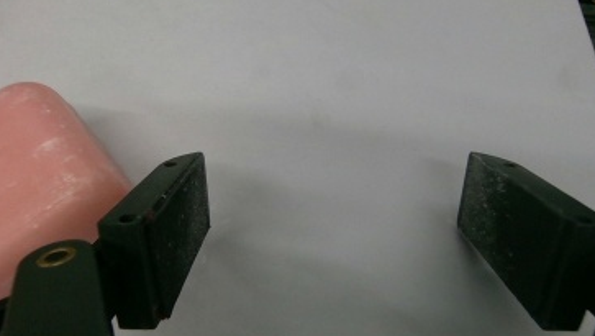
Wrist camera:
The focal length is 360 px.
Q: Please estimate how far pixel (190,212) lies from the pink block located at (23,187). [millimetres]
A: About 41 mm.
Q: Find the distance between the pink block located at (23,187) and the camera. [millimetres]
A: About 86 mm.
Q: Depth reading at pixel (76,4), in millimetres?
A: About 158 mm.
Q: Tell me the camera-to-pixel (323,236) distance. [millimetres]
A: About 107 mm.
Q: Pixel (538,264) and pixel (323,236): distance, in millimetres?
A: About 56 mm.
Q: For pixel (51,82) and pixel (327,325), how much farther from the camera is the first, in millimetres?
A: About 41 mm.
